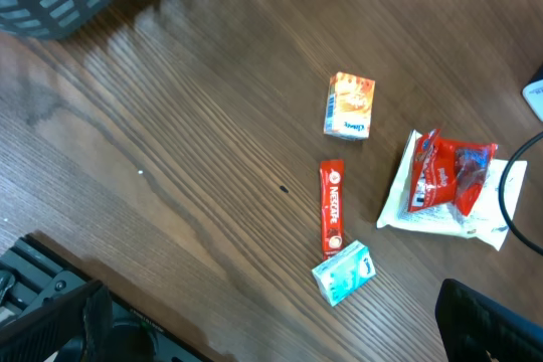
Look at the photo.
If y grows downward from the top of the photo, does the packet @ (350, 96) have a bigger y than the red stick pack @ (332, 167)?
no

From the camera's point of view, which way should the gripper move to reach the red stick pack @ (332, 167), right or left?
right

